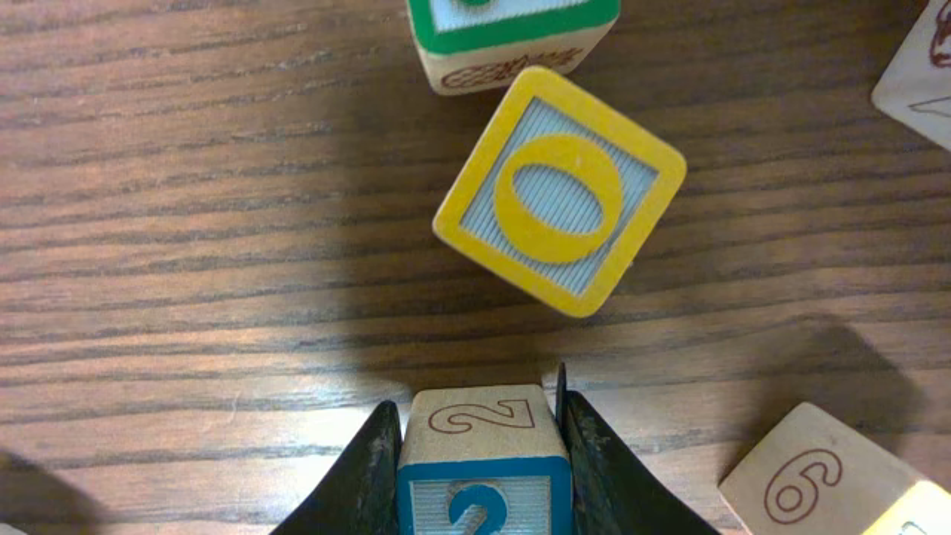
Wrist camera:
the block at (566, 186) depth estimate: 7.2 cm
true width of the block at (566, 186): 2.9 cm
